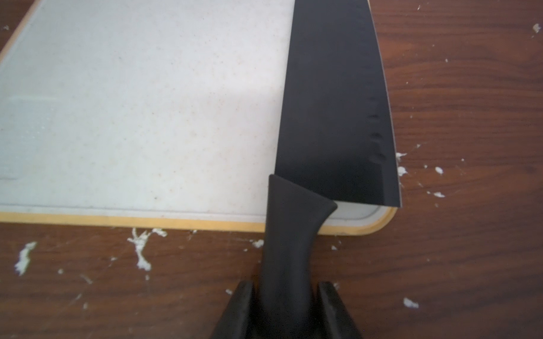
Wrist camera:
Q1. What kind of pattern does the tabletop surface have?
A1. wood grain

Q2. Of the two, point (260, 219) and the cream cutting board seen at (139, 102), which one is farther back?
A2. Given point (260, 219) and the cream cutting board seen at (139, 102), the farther one from the lens is the cream cutting board seen at (139, 102).

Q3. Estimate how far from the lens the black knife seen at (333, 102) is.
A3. The range from the camera to the black knife seen at (333, 102) is 0.125 meters.

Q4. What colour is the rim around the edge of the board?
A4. yellow-orange

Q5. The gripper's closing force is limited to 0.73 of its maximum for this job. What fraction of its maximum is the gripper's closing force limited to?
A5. 0.73

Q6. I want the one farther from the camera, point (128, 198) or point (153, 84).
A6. Of the two, point (128, 198) and point (153, 84), the farther is point (153, 84).

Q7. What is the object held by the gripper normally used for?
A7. cutting food

